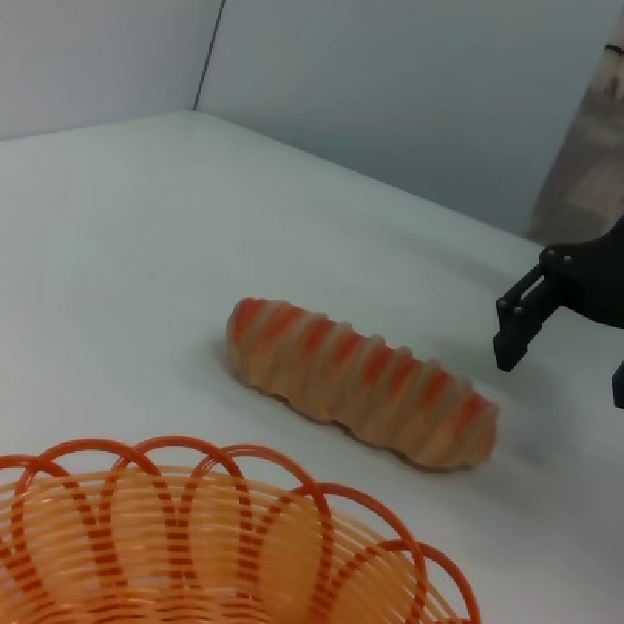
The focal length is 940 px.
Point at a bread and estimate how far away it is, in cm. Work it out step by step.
Pixel: (363, 380)
Edges: (228, 323), (493, 445)
Size in the image = sqrt((493 - 228)^2 + (445 - 323)^2) = 292 px
Real size: about 14.0 cm
Depth = focal length * real size / size in the image = 940 * 14.0 / 292 = 45.1 cm
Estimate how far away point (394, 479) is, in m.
0.426
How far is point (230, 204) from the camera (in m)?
0.714
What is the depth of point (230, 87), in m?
0.962
